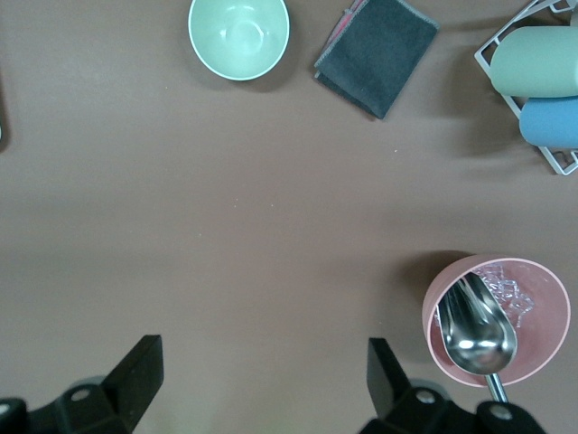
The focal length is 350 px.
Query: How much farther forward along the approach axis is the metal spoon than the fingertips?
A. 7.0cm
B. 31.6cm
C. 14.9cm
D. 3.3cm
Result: B. 31.6cm
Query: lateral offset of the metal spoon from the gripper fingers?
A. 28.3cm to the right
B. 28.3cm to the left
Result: A. 28.3cm to the right
